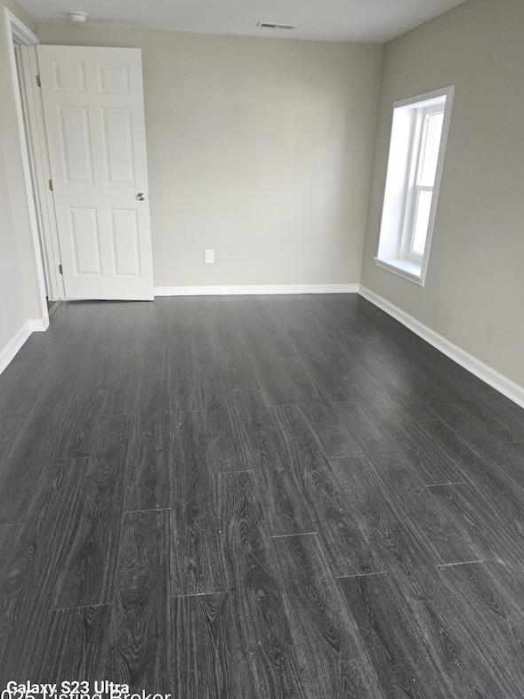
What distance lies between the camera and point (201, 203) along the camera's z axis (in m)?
4.75

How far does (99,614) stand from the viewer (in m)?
1.49

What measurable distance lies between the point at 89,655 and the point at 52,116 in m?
4.17

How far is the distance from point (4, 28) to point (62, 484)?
9.84 ft

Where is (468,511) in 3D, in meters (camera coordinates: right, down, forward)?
(0.82, 0.64, 2.01)

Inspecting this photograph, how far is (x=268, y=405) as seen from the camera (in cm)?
281

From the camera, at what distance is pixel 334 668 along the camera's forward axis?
4.48 ft

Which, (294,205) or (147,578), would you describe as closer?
(147,578)

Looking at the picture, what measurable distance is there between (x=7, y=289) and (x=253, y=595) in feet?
9.16

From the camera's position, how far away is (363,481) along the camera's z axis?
2.18 m

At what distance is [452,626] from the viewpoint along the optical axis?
1502 millimetres

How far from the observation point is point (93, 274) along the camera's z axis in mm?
4642

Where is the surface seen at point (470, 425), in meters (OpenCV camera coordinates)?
(1.10, 0.40, 2.68)

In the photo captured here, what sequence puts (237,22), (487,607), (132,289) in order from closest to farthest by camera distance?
(487,607) < (237,22) < (132,289)

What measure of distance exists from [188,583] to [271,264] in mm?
3835

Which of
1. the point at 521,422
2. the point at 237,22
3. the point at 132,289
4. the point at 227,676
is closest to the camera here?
the point at 227,676

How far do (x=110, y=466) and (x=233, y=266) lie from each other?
3134 mm

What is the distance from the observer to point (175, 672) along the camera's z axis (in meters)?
1.33

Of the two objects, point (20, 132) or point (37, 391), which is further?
point (20, 132)

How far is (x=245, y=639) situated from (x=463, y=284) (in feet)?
9.22

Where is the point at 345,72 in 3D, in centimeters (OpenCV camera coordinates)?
(76, -253, 463)

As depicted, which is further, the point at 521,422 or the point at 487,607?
the point at 521,422

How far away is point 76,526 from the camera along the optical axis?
1.85 metres
